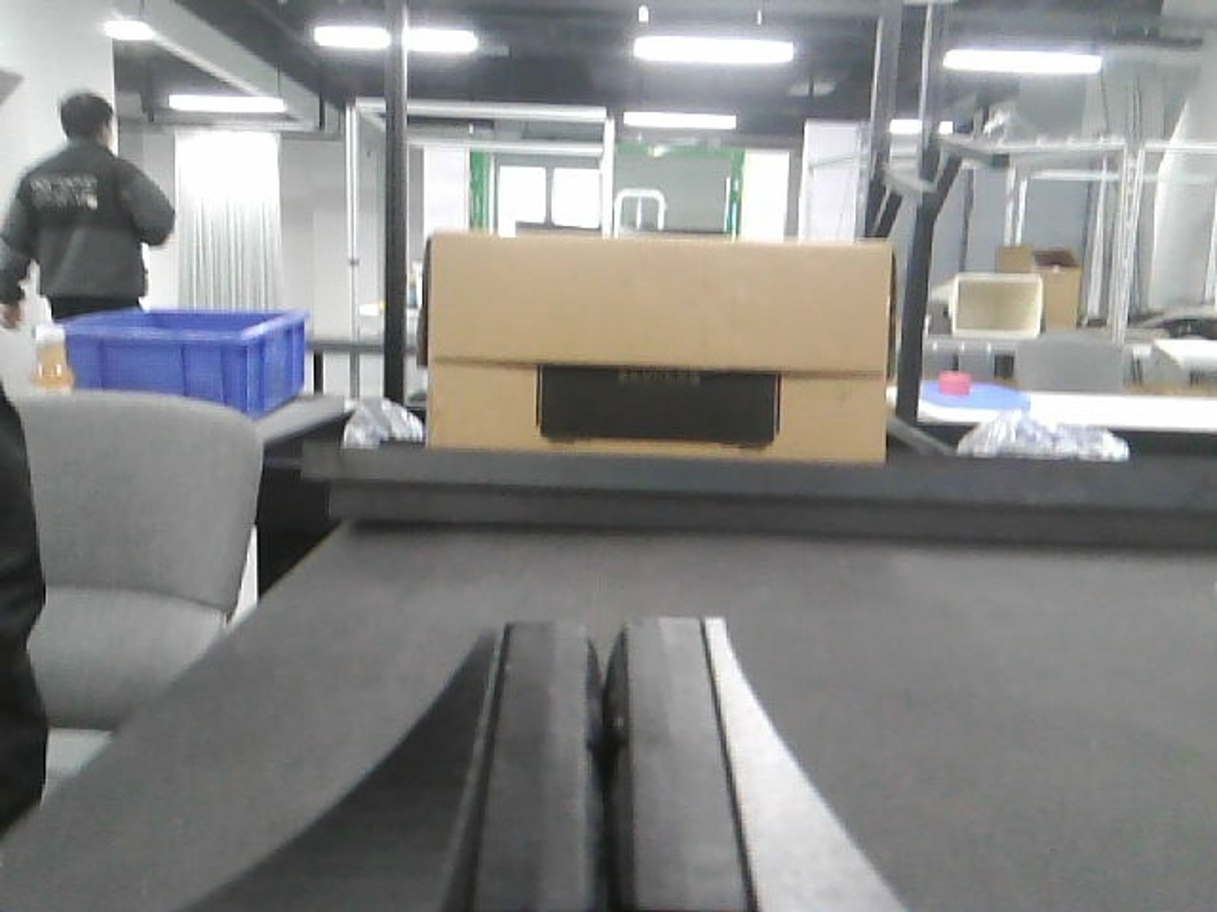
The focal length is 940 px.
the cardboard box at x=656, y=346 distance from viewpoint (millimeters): 928
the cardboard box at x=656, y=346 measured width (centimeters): 21.2
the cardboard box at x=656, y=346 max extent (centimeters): 45.4
